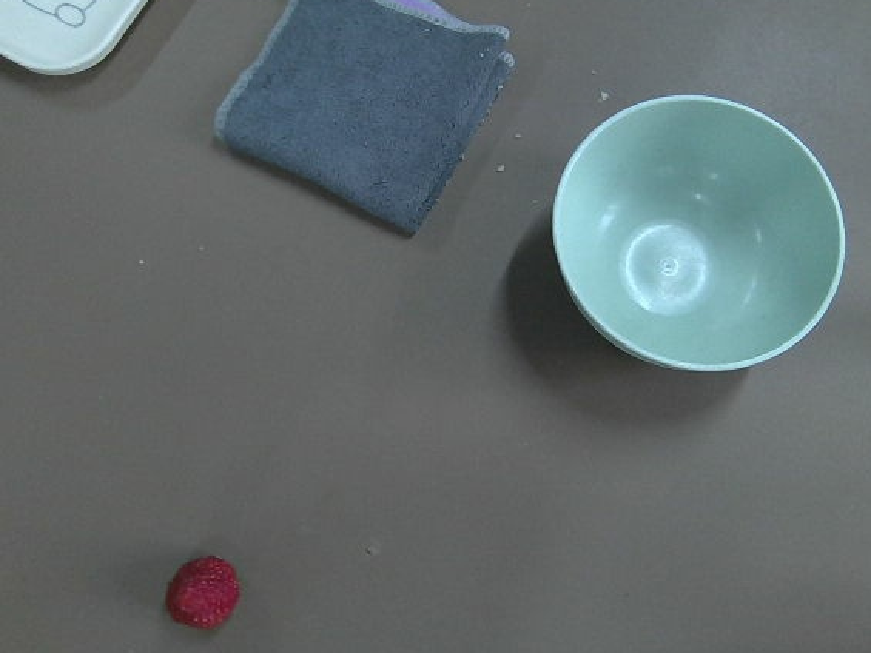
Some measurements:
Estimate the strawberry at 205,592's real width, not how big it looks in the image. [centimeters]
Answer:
Roughly 3.2 cm.
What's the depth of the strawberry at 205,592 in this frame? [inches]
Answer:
I'd say 12.4 in.
